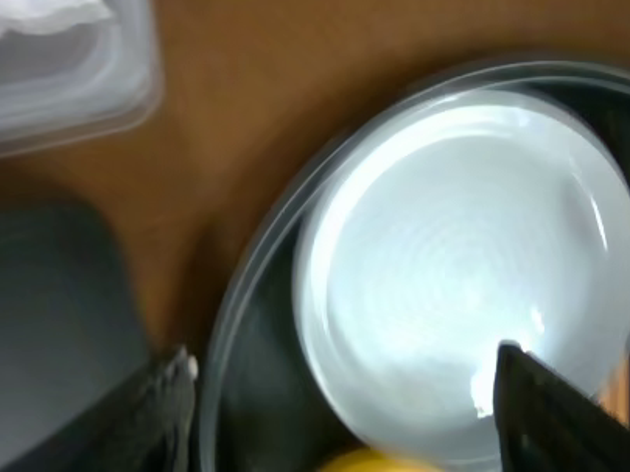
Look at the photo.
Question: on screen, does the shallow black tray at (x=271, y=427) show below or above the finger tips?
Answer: In the photo, the shallow black tray at (x=271, y=427) is below the finger tips.

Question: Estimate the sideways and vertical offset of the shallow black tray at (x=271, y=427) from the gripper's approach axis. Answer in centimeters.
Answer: You'd move 3.7 cm left and 14.5 cm down.

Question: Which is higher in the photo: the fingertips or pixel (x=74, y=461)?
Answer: The fingertips are higher in the photo.

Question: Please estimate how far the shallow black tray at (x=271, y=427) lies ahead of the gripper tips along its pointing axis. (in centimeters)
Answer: It's 10.4 cm.

